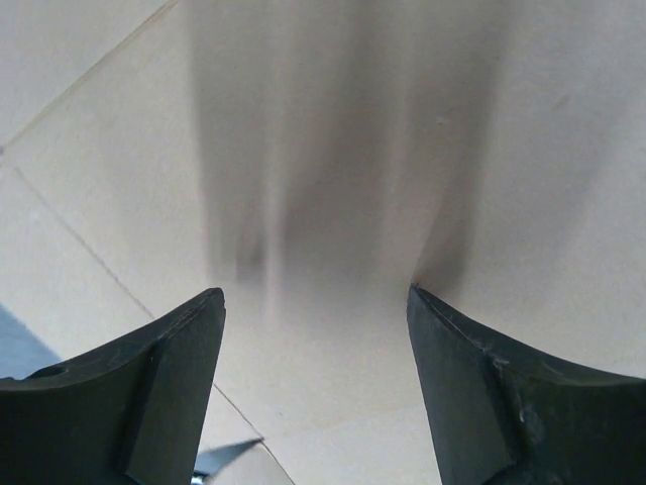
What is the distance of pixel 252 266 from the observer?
0.155 metres

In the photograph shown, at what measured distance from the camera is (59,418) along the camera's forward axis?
5.7 cm

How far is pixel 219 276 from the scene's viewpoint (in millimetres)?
160

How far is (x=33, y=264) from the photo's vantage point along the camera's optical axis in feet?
0.575

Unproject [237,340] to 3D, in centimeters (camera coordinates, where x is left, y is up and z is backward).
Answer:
(3.6, -4.1, -17.7)

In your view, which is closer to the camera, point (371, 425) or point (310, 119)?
point (310, 119)

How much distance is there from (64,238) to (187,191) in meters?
0.065

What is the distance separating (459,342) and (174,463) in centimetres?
7.7

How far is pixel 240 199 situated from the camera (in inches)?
5.54

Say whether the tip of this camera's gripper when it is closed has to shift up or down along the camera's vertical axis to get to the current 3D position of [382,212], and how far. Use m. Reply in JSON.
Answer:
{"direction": "up", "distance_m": 0.029}

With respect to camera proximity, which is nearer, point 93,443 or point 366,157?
point 93,443

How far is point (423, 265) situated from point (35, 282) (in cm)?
17.3

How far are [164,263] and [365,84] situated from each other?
0.105 metres

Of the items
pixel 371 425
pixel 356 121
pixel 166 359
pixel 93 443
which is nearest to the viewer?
pixel 93 443

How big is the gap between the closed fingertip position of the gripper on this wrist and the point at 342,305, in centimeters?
1.5

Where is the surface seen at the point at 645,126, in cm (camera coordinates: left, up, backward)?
(-9.0, 3.3, -10.8)

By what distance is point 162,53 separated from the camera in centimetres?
12.0

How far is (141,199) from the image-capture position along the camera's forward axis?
148mm

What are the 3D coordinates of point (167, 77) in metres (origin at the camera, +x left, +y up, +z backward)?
(0.047, 0.053, -0.123)

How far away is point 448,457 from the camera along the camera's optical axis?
104 mm

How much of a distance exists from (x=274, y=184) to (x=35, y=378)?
0.087m

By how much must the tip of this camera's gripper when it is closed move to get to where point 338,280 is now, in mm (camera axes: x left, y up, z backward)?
(-10, 5, -2)

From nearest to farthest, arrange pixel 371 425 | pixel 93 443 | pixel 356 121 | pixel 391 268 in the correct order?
1. pixel 93 443
2. pixel 356 121
3. pixel 391 268
4. pixel 371 425

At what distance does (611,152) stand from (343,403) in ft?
0.477

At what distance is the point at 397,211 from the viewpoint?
0.133 m

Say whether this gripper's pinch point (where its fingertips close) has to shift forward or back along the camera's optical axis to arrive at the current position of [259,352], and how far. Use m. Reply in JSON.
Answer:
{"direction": "forward", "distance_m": 0.029}
